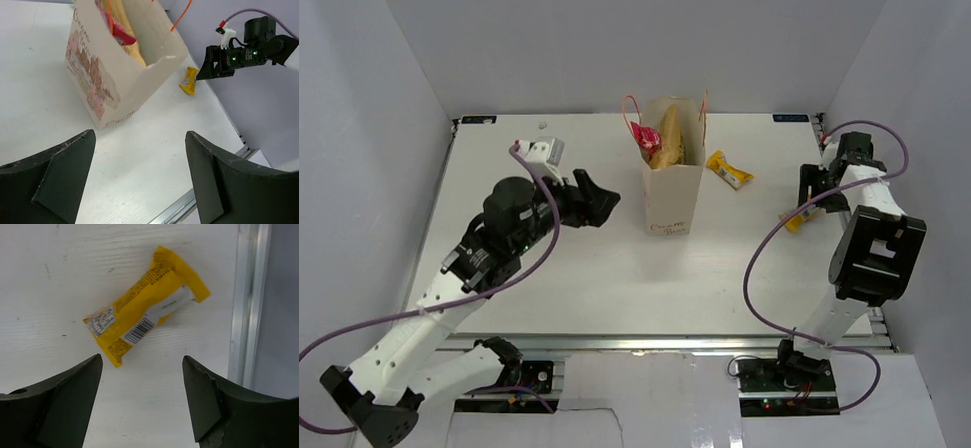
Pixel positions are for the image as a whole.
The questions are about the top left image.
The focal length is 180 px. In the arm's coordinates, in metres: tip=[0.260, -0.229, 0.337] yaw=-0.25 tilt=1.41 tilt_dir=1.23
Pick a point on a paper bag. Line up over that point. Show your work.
Paper bag: pixel (117, 65)
Where the gripper would land: (74, 183)
Error right in the picture ≈ 0.000 m
Error up in the picture ≈ 0.148 m
Picture right, in the arm's axes = (cos(yaw), sin(yaw)) = (cos(-0.25), sin(-0.25)) = (0.969, -0.247)
Picture up, in the arm's axes = (-sin(yaw), cos(yaw)) = (0.247, 0.969)
Move = error right × picture right + error up × picture up = 0.000 × (0.969, -0.247) + 0.148 × (0.247, 0.969) = (0.037, 0.143) m
New position = tip + move = (0.260, -0.229) + (0.037, 0.143) = (0.297, -0.086) m
Distance to move = √(0.037² + 0.143²) = 0.148 m
Already lined up (within 0.02 m)? 0.148 ≥ 0.02, so no
